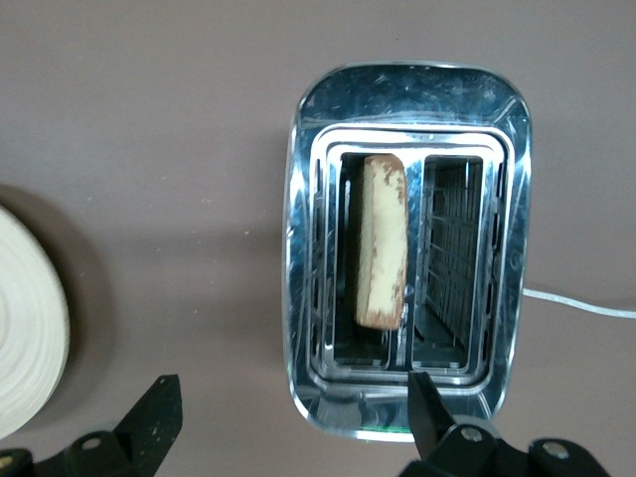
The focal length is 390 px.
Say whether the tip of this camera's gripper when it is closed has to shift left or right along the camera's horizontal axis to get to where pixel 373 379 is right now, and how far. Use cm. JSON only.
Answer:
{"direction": "right", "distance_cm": 4.6}

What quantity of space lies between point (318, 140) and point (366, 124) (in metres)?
0.030

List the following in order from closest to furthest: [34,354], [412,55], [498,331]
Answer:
1. [498,331]
2. [412,55]
3. [34,354]

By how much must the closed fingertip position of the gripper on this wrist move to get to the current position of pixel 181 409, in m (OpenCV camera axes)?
(-0.044, 0.007, -0.014)

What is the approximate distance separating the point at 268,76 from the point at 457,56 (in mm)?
196

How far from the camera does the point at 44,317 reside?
41.7 cm

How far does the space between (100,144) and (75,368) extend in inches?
10.42

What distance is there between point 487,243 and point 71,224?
431mm

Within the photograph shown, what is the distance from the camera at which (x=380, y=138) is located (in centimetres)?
23.1

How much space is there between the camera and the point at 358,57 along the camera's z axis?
1.298 feet

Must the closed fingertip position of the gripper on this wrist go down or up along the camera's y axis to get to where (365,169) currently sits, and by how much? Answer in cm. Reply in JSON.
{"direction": "up", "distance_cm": 10.2}

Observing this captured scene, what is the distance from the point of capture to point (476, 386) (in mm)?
252

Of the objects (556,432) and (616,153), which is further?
(556,432)

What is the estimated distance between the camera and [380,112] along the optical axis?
0.746 feet

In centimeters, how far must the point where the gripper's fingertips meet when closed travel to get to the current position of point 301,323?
8.7

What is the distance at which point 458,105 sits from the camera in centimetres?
22.6

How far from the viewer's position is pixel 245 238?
1.393 ft

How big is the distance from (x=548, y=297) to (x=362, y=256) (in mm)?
308

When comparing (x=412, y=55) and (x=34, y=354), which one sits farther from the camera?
(x=34, y=354)

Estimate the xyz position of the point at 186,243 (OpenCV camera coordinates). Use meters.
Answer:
(-0.149, 0.004, 0.428)

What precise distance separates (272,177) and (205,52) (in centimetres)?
14.8

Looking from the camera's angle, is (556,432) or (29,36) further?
(556,432)

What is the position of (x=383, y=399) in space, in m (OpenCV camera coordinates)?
(0.042, 0.106, 0.253)

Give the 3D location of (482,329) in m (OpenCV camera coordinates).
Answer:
(0.107, 0.059, 0.252)

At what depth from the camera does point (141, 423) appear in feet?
0.379

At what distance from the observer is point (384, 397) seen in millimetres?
253

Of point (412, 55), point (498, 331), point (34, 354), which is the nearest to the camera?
point (498, 331)
